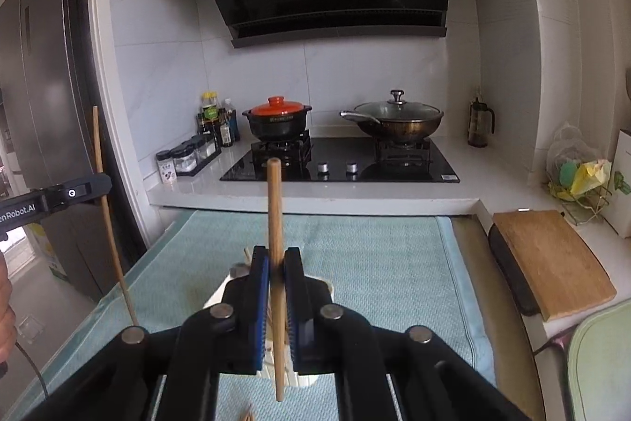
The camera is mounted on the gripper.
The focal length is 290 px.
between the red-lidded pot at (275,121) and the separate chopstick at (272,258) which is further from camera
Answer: red-lidded pot
